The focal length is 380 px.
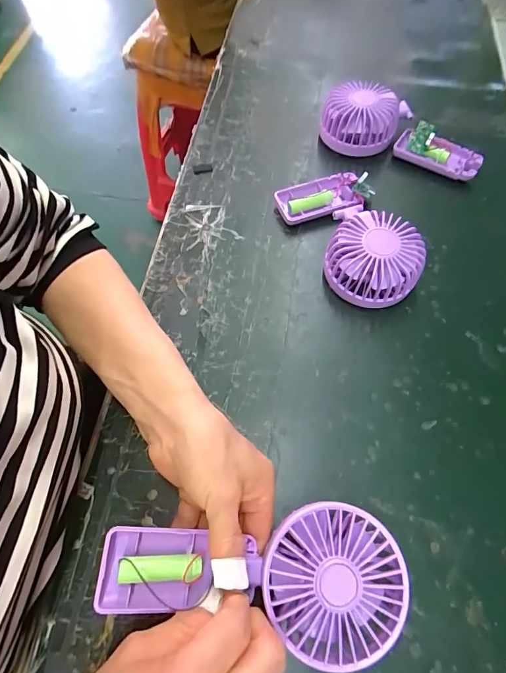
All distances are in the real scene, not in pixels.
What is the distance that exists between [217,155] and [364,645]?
477 millimetres

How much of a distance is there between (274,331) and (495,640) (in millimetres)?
270

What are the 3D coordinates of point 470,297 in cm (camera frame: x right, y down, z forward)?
(20.9, -3.7, 36.1)

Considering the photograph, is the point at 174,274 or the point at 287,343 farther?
the point at 174,274

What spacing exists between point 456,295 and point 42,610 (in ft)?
1.381

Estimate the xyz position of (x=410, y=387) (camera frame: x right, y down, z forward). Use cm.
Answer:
(13.4, 4.4, 31.8)

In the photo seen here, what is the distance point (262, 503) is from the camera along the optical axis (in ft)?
0.803

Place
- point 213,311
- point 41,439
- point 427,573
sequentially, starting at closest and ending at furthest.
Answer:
point 41,439
point 427,573
point 213,311

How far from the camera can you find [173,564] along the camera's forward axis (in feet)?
0.736

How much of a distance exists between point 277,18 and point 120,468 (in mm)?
648

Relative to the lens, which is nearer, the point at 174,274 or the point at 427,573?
the point at 427,573

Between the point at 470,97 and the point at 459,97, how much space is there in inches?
0.57

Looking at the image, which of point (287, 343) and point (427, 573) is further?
point (287, 343)

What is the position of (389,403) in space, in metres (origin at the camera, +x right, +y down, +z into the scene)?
(0.114, 0.056, 0.312)

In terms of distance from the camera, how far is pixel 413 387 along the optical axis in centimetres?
31.7

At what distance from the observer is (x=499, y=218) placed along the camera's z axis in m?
0.407

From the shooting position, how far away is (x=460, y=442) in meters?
0.298

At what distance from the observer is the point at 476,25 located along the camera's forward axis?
60.4 centimetres

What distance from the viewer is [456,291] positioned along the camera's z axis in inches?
14.35

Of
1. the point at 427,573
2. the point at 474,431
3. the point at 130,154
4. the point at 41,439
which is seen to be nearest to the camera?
the point at 41,439

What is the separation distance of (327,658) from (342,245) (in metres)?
0.296

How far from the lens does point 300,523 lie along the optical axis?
0.229m

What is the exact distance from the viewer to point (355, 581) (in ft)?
0.709
